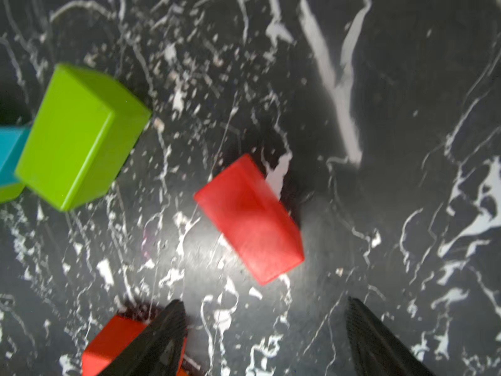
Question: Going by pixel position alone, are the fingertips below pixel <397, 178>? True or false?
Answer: True.

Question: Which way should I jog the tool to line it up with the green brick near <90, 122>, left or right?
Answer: Left.

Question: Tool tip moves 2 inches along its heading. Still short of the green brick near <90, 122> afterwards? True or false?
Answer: False.

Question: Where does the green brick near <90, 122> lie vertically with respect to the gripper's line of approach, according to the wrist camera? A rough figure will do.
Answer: 3 inches up.

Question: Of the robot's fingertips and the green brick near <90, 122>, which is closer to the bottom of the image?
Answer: The robot's fingertips.

